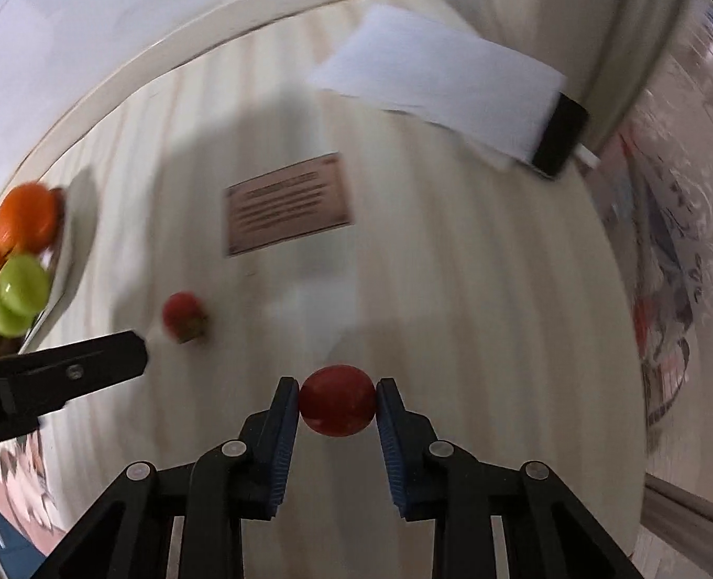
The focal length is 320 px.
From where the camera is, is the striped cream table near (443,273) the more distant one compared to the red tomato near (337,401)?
Yes
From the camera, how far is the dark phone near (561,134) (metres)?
0.139
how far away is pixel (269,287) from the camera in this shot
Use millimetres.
162
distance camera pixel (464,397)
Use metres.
0.134
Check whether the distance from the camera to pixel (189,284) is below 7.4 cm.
No
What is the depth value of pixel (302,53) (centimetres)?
20.2
